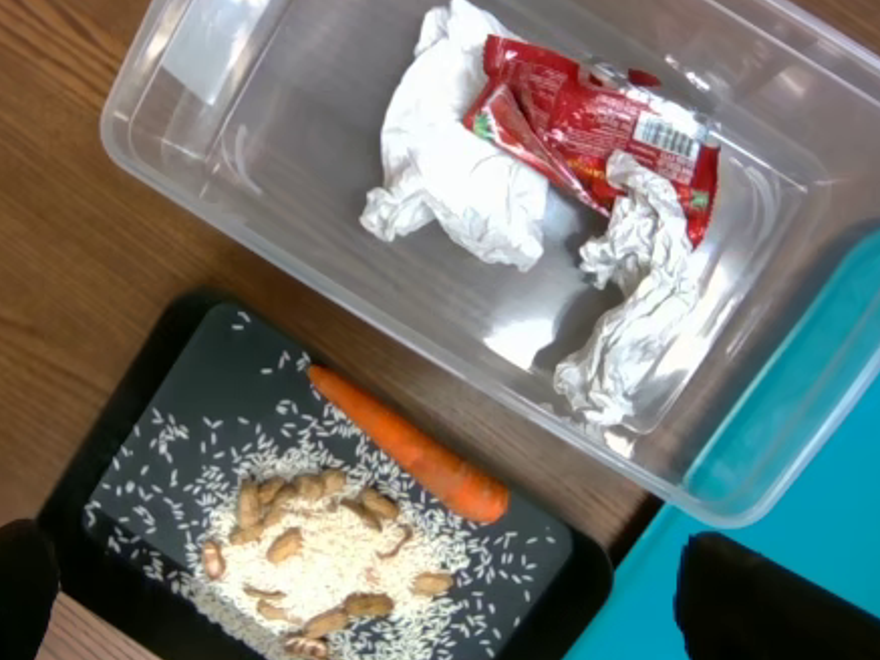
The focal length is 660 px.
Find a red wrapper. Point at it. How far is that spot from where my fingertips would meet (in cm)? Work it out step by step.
Where the fingertips would meet: at (362, 558), depth ≈ 9.5 cm
Red wrapper: at (564, 111), depth ≈ 31.0 cm
Forward = object depth - fingertip depth = 31.0 - 9.5 = 21.5 cm
Right of the fingertips ≈ 9.4 cm
Down from the fingertips ≈ -13.6 cm
Total distance = √(forward² + right² + down²) = √(21.5² + 9.4² + (-13.6)²) = 27.1 cm
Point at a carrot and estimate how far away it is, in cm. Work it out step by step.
Pixel: (462, 485)
Opposite edges: (318, 391), (503, 514)
Apparent span = √((503 - 318)² + (514 - 391)²) = 222 px
Actual span ≈ 11.8 cm
Depth = focal length · actual span / apparent span = 660 · 11.8 / 222 = 35.1 cm
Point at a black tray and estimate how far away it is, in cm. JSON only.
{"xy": [212, 351], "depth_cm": 37.3}
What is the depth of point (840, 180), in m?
0.333
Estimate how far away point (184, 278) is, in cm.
37.5
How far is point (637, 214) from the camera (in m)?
0.307
